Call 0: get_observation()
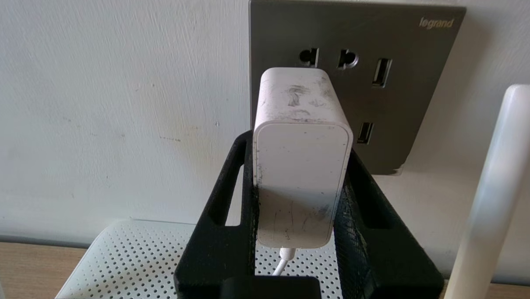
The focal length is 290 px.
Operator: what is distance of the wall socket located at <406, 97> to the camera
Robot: Around 14.2 cm
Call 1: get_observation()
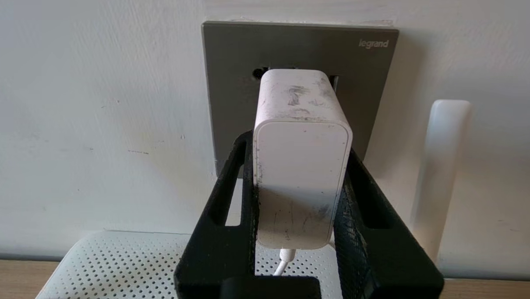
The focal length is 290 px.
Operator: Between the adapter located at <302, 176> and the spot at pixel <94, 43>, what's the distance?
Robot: Around 13.3 cm
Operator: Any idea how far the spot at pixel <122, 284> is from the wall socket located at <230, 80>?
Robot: Around 16.0 cm
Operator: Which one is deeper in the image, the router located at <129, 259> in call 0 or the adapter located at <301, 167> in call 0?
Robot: The router
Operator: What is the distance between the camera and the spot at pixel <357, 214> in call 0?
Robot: Around 8.2 cm
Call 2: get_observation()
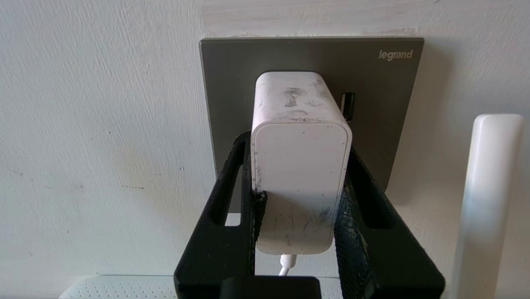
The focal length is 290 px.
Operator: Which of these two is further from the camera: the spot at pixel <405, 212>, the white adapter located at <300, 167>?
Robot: The spot at pixel <405, 212>
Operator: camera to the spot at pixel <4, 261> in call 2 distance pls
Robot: Around 20.2 cm
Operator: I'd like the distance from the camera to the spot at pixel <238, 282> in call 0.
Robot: Around 6.1 cm
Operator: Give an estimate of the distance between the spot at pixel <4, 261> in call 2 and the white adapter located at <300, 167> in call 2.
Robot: Around 23.7 cm
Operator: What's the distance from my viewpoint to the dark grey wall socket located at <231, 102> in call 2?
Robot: Around 13.2 cm
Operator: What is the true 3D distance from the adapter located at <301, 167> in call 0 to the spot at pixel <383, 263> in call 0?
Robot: Around 3.7 cm
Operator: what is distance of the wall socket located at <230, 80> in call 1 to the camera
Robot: Around 14.9 cm
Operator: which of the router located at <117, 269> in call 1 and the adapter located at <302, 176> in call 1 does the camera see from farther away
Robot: The router
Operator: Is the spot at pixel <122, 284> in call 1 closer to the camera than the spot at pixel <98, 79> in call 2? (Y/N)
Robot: N
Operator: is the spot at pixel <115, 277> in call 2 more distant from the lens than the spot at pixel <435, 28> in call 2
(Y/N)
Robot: Y
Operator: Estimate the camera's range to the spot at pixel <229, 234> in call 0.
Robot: Around 7.5 cm
